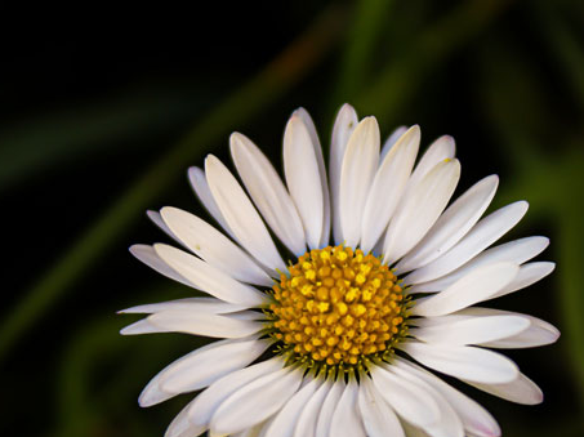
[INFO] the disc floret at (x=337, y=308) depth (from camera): 6.9 centimeters
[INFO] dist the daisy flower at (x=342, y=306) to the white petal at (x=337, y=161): 0.8 centimeters
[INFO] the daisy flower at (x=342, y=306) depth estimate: 6.8 centimeters
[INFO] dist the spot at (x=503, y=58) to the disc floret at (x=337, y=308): 4.2 centimeters
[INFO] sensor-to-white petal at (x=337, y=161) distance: 6.8 centimeters
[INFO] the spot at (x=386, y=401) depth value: 6.1 centimeters
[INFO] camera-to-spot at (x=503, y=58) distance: 10.3 centimeters
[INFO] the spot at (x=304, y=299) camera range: 6.8 centimeters
